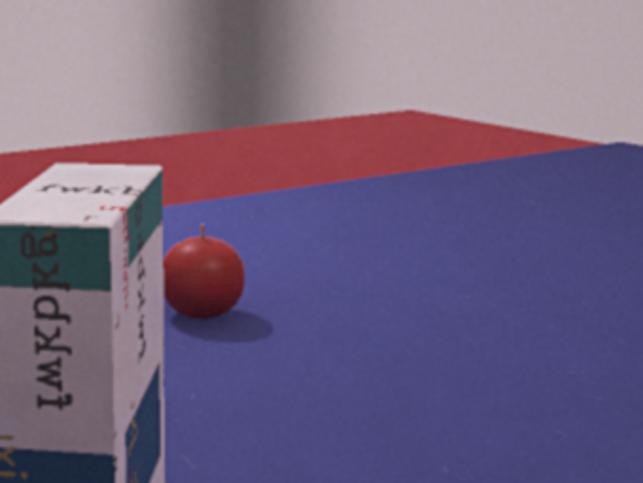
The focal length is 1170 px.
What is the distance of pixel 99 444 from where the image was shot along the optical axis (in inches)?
13.12

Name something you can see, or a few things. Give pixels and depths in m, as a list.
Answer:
- box (76, 432): 0.333 m

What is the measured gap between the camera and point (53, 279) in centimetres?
32.1

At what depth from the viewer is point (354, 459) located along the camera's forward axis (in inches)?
23.86

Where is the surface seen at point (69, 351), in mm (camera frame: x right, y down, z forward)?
(-72, 31, 326)

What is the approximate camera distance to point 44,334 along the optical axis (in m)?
0.33

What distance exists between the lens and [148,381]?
0.39 m

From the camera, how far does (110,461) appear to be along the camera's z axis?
334mm

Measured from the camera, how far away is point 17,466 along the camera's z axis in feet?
1.10

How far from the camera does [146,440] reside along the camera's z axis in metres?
0.39
